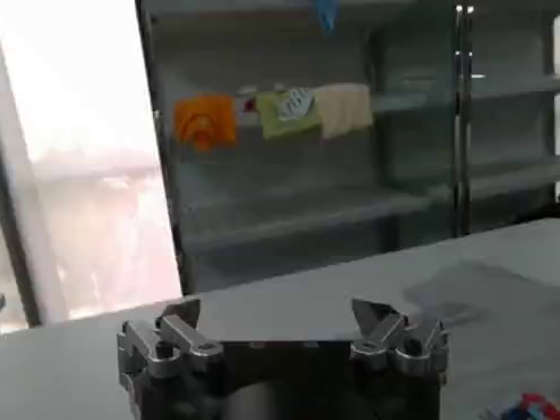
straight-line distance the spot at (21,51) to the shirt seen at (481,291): 1775 millimeters
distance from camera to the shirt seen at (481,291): 578 millimeters
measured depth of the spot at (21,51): 1448 millimeters
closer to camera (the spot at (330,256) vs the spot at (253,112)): the spot at (253,112)
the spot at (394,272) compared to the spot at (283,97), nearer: the spot at (394,272)
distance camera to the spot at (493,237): 791 millimeters
